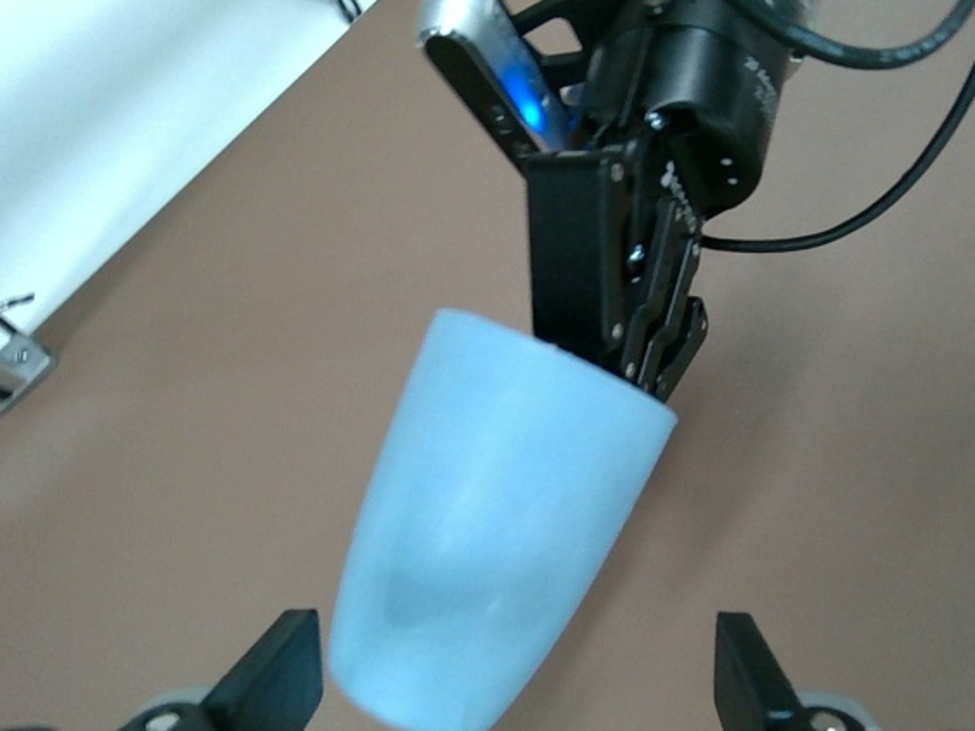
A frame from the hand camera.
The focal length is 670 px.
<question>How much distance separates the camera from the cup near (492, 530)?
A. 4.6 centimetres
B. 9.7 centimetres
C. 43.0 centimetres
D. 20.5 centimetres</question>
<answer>D.</answer>
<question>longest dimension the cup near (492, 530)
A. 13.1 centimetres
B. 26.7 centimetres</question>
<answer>A.</answer>
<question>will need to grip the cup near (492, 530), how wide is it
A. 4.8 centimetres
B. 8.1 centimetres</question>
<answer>B.</answer>
